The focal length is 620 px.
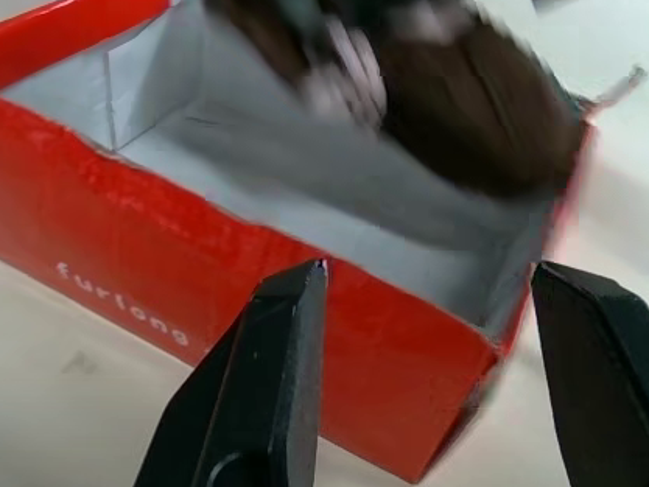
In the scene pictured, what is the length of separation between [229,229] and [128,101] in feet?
0.436

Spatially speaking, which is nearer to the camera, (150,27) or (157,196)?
(157,196)

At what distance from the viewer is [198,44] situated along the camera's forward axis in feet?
0.956

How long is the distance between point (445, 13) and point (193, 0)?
119 millimetres

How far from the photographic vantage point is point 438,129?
232 mm

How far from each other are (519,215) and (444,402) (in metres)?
0.131

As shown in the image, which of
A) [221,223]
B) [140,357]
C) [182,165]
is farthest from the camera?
[182,165]

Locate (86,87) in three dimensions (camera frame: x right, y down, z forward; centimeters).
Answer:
(-9.2, -6.0, 24.8)

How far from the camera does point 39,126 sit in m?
0.177

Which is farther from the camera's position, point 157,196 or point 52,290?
point 52,290

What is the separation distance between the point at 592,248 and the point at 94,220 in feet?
0.747

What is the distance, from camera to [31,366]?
8.03 inches

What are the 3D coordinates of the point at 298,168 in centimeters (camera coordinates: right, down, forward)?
(-1.2, -3.5, 29.1)

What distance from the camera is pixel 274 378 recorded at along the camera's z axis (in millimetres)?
67

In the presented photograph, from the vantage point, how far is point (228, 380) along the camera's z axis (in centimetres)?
6.8

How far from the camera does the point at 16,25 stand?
0.207 metres

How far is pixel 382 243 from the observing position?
26.6 cm

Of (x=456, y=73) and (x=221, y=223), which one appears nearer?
(x=221, y=223)

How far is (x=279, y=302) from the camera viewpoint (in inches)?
3.13

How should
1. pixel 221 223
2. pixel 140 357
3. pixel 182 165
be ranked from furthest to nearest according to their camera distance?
pixel 182 165, pixel 140 357, pixel 221 223

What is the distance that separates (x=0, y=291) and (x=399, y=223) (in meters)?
0.157

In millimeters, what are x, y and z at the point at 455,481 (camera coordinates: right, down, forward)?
(43, 78, 196)

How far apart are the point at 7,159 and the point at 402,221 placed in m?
0.155
